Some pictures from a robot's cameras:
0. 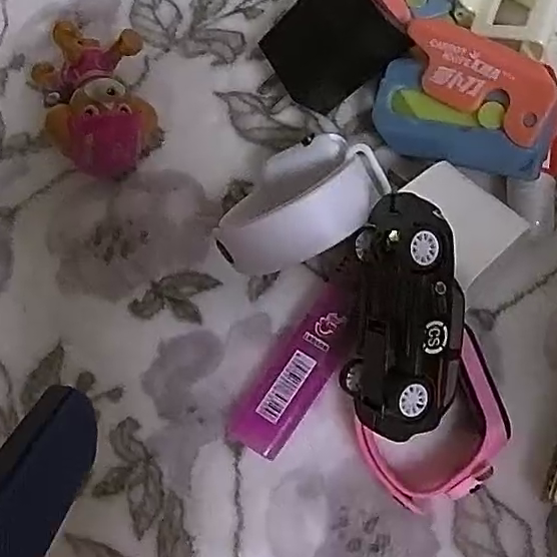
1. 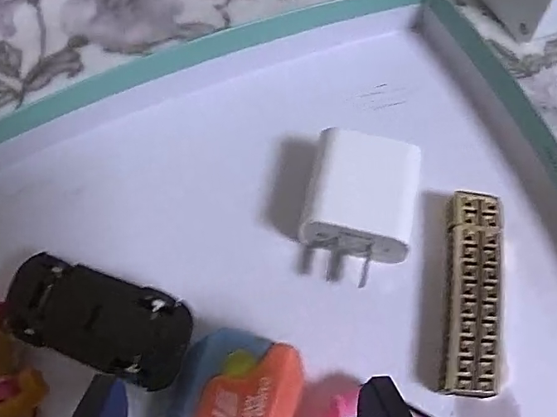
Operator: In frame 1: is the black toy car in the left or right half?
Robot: Left
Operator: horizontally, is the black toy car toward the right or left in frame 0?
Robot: Right
